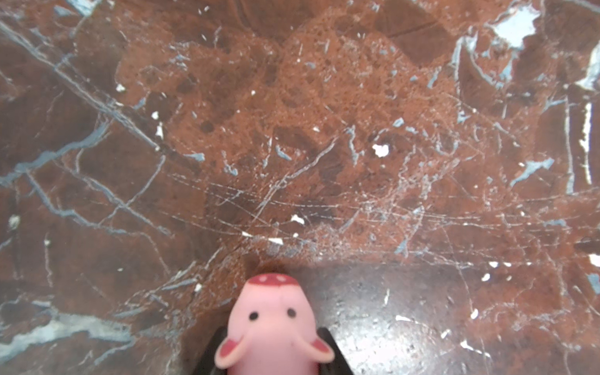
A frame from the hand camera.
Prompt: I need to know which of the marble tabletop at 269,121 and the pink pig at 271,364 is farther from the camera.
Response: marble tabletop

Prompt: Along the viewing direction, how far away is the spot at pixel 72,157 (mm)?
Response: 88

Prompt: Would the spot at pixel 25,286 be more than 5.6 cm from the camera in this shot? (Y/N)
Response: Y

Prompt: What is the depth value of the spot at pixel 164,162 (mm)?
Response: 94

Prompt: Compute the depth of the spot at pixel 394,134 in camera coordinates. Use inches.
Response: 4.4

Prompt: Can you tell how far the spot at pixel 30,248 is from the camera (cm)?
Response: 8.5

